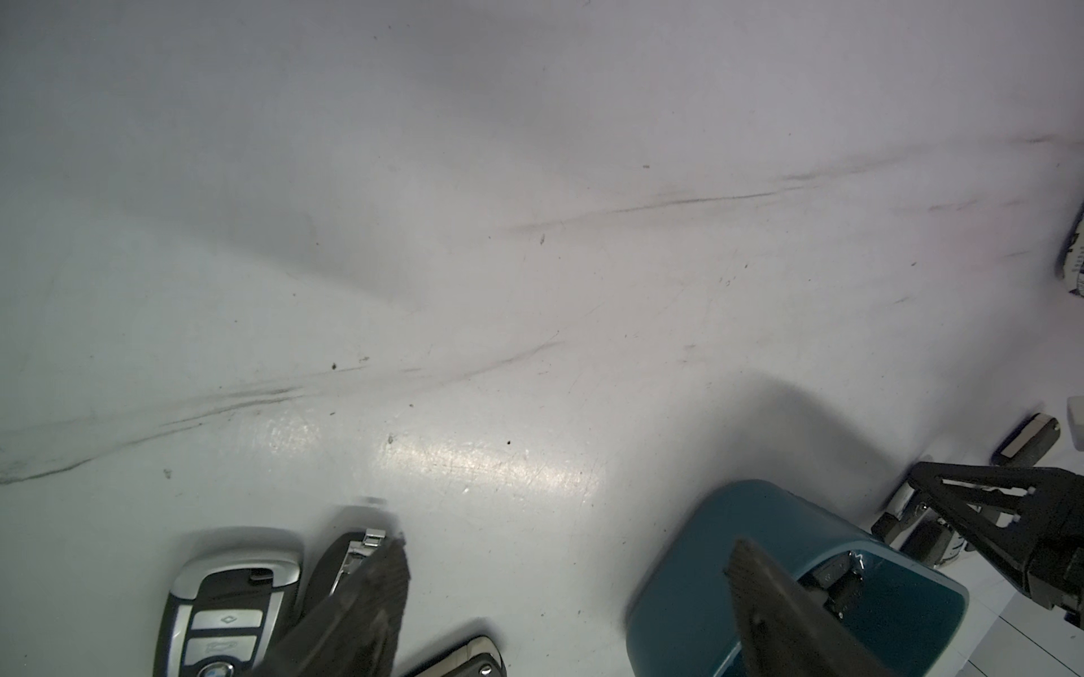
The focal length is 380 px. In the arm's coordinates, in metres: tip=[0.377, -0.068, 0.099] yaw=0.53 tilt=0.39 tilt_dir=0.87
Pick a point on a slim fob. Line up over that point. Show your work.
Slim fob: pixel (235, 590)
Spot straight below the gripper: (486, 398)
Error right in the image ≈ -0.102 m
Error up in the image ≈ -0.053 m
Image right, in the arm's axes = (cos(yaw), sin(yaw)) = (cos(0.53), sin(0.53)) = (0.863, 0.506)
Image up, in the arm's axes = (-sin(yaw), cos(yaw)) = (-0.506, 0.863)
Move = error right · image right + error up · image up = -0.102 · (0.863, 0.506) + (-0.053) · (-0.506, 0.863) = (-0.061, -0.097) m
Goal = tip + move = (0.377, -0.068) + (-0.061, -0.097) = (0.316, -0.165) m
Distance to move = √((-0.061)² + (-0.097)²) = 0.115 m
Already lined up (within 0.02 m)? 0.115 ≥ 0.02, so no
